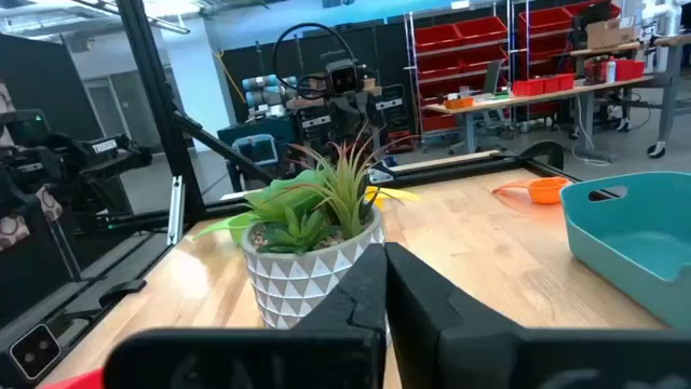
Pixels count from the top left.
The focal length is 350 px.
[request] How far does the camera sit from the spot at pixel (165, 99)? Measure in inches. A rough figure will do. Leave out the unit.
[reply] 26
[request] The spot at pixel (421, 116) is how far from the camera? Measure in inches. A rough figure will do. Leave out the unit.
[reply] 152
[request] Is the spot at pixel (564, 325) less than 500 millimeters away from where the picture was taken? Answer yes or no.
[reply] yes
